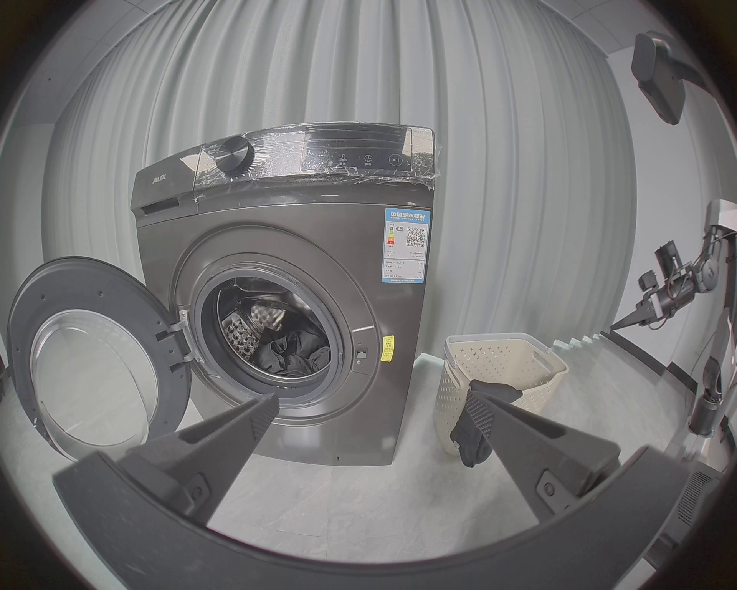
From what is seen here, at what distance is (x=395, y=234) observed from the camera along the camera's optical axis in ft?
0.921

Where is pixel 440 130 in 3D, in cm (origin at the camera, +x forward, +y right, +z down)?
(65.9, 29.9, -68.0)

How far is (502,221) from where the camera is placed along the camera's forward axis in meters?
0.792

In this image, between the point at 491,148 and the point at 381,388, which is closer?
the point at 381,388

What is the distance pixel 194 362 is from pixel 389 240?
52.1 cm

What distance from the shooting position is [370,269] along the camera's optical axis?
11.73 inches

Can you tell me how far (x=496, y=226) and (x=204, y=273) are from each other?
1.072 metres

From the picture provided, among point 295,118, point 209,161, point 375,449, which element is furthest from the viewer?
point 295,118

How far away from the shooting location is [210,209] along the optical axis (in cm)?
25.6

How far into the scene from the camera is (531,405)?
18.00 inches

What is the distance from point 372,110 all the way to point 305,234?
0.723 m

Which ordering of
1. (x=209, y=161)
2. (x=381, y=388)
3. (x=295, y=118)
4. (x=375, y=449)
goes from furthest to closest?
(x=295, y=118) > (x=375, y=449) > (x=381, y=388) > (x=209, y=161)

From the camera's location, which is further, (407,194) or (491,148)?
(491,148)

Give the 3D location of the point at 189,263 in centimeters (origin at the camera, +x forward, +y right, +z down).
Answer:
(29.6, -33.5, -5.8)

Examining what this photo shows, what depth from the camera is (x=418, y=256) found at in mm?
292

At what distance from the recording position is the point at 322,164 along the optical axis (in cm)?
23.9

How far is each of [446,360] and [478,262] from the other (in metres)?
0.566

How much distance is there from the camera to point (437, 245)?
0.870 metres

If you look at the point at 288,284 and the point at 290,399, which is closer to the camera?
the point at 288,284

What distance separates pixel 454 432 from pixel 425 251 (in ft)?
1.596

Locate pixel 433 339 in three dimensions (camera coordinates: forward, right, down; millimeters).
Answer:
(1038, 353, 244)

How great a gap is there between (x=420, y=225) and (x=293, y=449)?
64.5 centimetres

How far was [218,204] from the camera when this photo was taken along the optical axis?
0.255 metres
